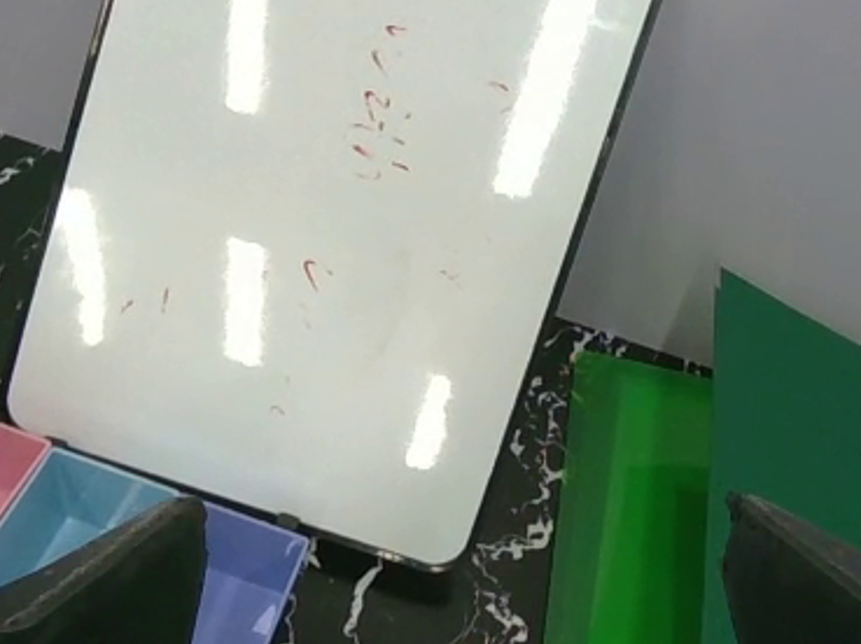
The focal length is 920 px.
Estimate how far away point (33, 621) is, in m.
0.095
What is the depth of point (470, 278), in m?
0.528
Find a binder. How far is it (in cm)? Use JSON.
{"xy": [831, 507], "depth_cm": 52.8}
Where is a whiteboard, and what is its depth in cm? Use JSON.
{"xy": [341, 180], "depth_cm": 52.3}
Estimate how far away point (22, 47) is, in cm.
66.8
